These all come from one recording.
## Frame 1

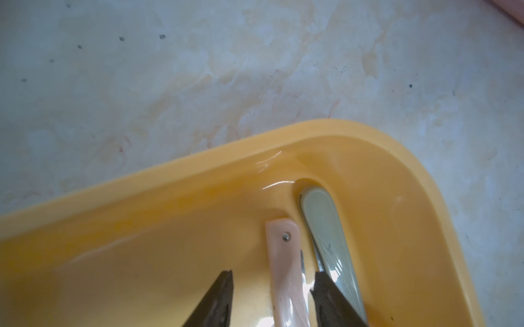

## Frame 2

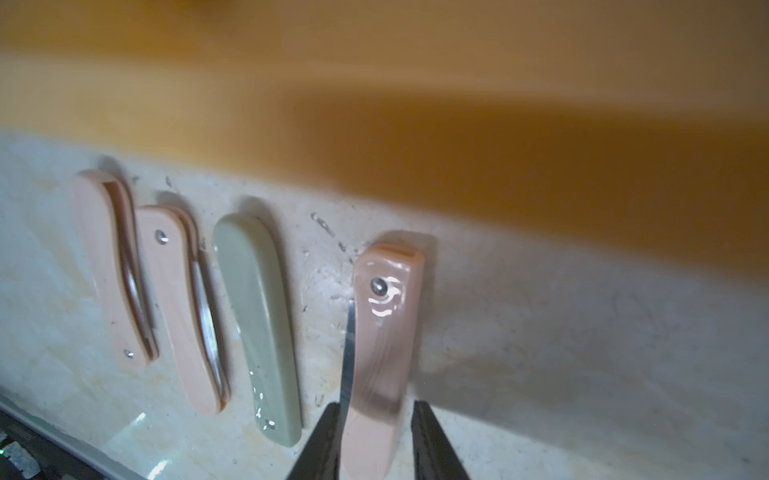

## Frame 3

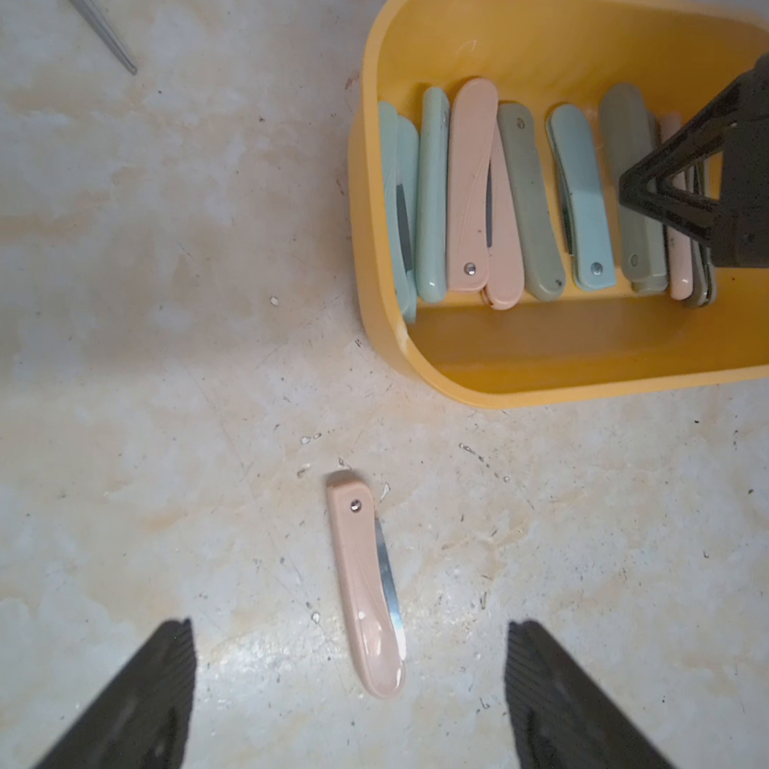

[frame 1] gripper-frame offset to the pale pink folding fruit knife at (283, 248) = Right: 1.0 centimetres, up: 0.8 centimetres, forward: 0.7 centimetres.
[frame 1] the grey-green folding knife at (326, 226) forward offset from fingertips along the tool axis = 1.7 centimetres.
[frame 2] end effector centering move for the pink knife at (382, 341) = Right: 0.0 centimetres, up: 2.7 centimetres.
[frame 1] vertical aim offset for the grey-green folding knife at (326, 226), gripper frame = Up: 1.3 centimetres.
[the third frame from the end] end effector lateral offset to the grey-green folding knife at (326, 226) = Right: 3.5 centimetres.
